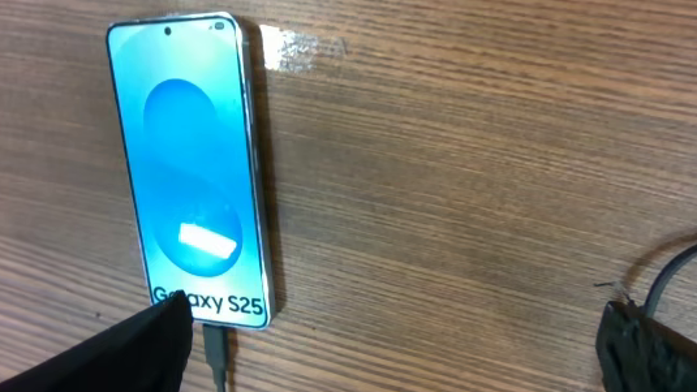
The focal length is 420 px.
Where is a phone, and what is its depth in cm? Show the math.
Location: (179, 56)
Endpoints: (174, 15), (206, 322)
Size in pixels = √((206 − 174)² + (322 − 15)²) = 309 px
Physical size ≈ 14.5 cm
Distance = focal length × physical size / size in pixels = 420 × 14.5 / 309 = 19.7 cm
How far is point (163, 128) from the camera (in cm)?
19.0
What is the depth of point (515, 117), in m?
0.17
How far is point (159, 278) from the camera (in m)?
0.21
